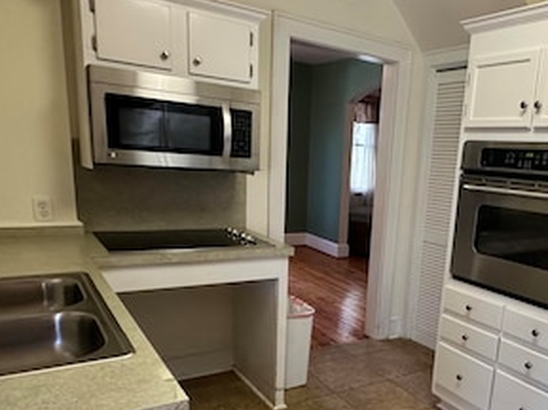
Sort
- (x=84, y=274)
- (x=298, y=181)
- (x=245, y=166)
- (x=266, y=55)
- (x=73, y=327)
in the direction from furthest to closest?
(x=298, y=181), (x=266, y=55), (x=245, y=166), (x=84, y=274), (x=73, y=327)

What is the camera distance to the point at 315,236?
7.41m

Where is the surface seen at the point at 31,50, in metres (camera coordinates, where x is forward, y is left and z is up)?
(2.53, 1.02, 0.64)

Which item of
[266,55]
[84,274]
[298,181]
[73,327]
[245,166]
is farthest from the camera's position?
[298,181]

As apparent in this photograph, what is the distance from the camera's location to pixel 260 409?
2.67 m

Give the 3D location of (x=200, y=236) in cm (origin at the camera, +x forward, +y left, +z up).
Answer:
(282, 38, -20)

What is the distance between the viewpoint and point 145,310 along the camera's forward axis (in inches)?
116

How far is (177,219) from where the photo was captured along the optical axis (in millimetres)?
2926

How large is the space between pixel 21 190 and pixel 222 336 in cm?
136

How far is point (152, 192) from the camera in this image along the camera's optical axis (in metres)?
2.87

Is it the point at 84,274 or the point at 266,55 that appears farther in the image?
the point at 266,55

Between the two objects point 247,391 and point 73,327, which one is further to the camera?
point 247,391

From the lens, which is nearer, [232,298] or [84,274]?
[84,274]

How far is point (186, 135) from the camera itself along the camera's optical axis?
8.19ft

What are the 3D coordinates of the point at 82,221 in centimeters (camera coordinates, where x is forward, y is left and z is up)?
(276, 95, -12)

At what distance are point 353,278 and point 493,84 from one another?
3709mm

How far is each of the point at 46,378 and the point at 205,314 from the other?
6.71 ft

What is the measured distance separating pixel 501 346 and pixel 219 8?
211cm

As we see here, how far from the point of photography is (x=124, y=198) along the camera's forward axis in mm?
2824

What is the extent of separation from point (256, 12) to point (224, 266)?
126 cm

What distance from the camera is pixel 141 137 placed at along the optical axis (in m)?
2.42

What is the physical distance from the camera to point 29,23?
2518mm

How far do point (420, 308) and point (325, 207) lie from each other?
3.65 m
